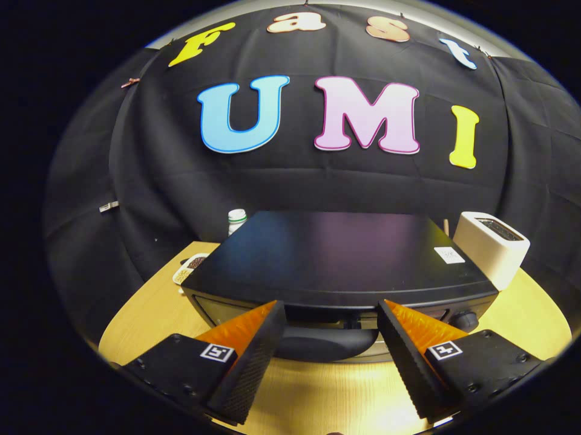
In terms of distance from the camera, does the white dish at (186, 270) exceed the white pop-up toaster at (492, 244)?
yes
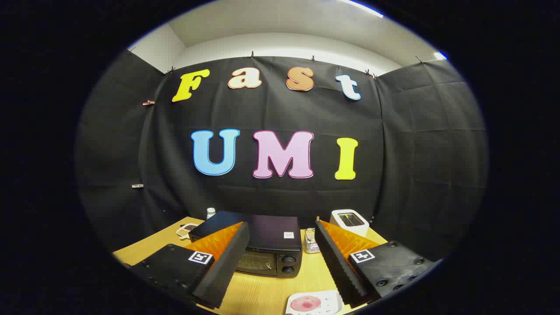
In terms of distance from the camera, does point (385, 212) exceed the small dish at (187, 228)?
yes
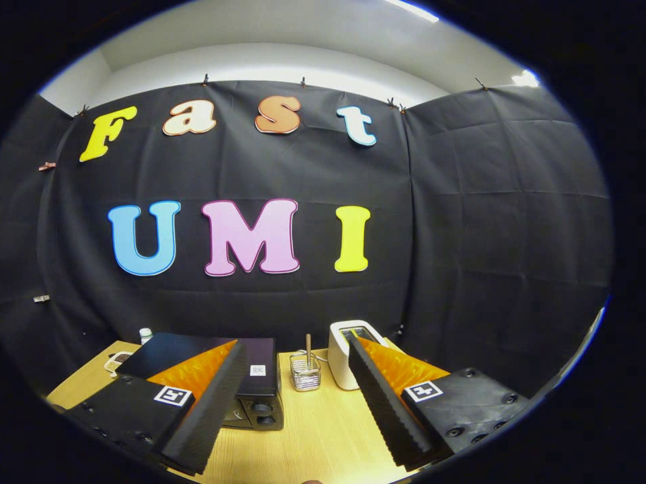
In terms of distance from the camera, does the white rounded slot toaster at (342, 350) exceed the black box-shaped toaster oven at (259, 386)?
yes
